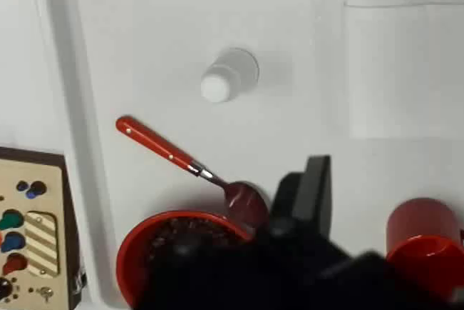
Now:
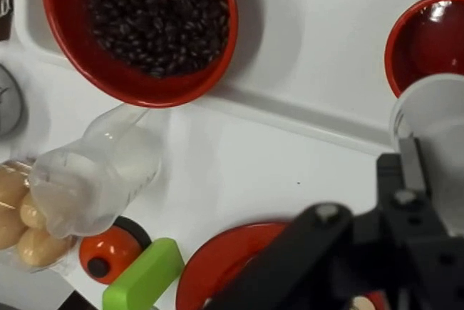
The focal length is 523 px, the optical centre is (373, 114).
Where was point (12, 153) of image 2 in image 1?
out of view
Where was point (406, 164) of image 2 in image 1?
on the gripper
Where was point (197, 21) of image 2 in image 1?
hidden
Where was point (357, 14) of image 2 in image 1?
[349, 229]
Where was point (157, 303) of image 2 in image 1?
out of view
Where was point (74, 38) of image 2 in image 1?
hidden
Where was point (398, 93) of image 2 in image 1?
hidden
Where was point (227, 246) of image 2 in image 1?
out of view
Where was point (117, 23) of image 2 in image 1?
hidden
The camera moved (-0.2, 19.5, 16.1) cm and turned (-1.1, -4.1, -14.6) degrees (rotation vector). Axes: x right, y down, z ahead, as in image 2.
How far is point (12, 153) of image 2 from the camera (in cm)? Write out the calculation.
Same point in image 1: out of view, so can't triangulate
Depth by eye: about 54.8 cm
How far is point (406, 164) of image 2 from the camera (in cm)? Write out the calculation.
Same point in image 1: it moves with the camera, so can't triangulate
Depth by eye: about 14.9 cm
